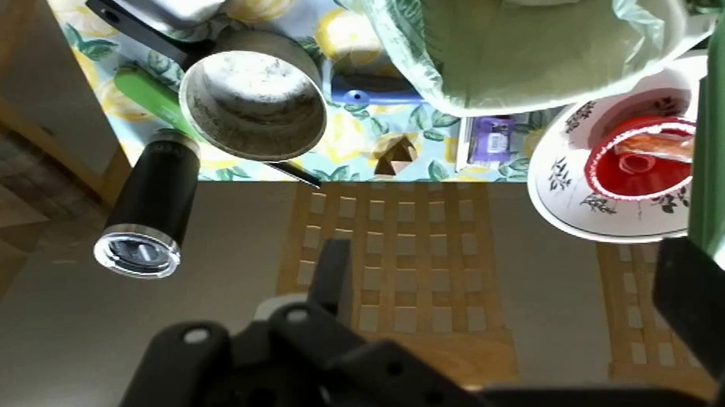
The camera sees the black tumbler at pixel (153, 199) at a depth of 0.683m.
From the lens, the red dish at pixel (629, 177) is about 0.718m away.
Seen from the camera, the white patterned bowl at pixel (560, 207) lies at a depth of 0.760m.
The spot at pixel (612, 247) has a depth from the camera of 1.090m.
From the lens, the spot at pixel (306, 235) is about 0.986m away.
